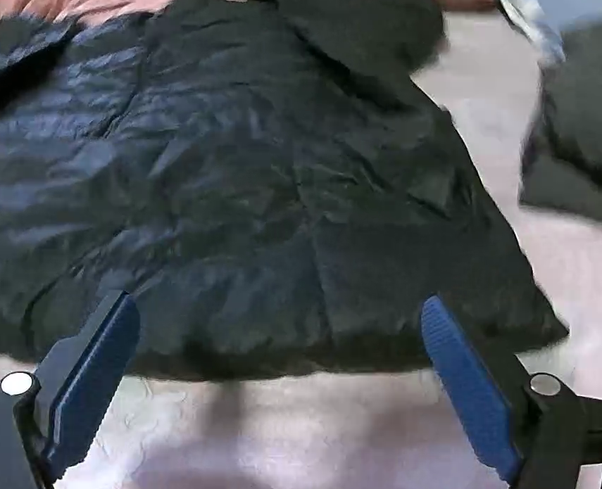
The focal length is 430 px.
[request] camera to the surface at (x=574, y=148) distance pls
[reply] 8.5 in.
[request] How far is the surface at (x=446, y=184) from me, looking through this camera?
[reply] 9.2 in.
[request] What depth does the camera see the surface at (x=101, y=378) at?
[reply] 3.4 in.
[request] What's the range from the camera to the surface at (x=418, y=471)?
[reply] 5.5 in.
[request] Of the surface at (x=343, y=364) and the surface at (x=465, y=44), which sits deeper in the scene?
[reply] The surface at (x=465, y=44).
[request] Has the surface at (x=327, y=19) got more than 12 in of space between it and the camera?
[reply] Yep.
